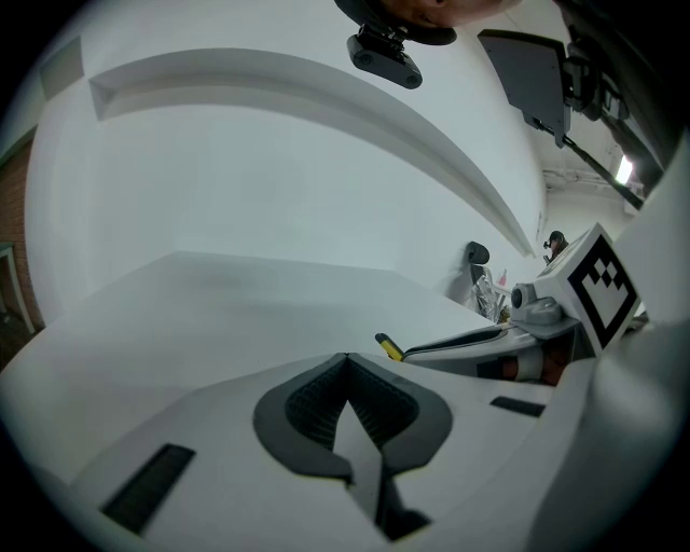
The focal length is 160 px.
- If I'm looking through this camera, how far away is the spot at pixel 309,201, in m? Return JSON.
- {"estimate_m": 0.593}
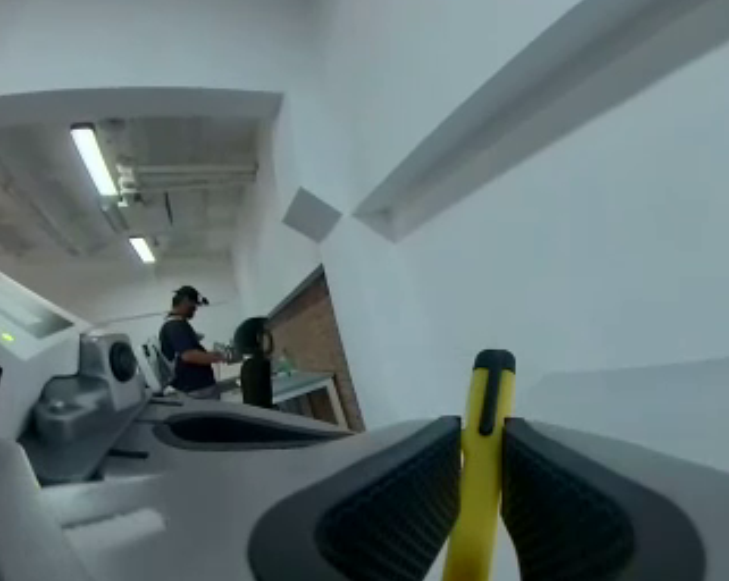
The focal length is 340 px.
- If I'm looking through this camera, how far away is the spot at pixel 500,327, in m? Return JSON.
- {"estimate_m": 0.969}
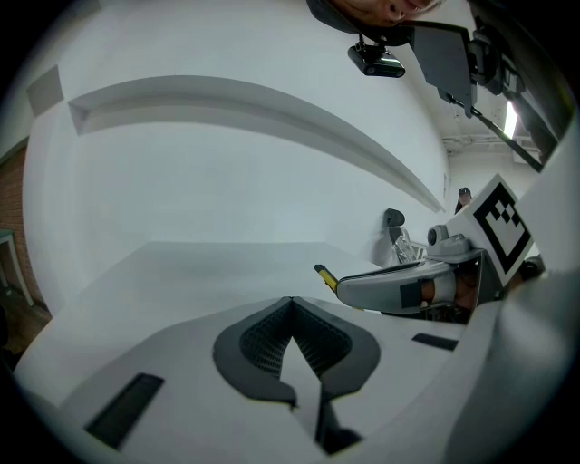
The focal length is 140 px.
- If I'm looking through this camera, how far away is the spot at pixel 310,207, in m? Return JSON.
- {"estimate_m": 0.770}
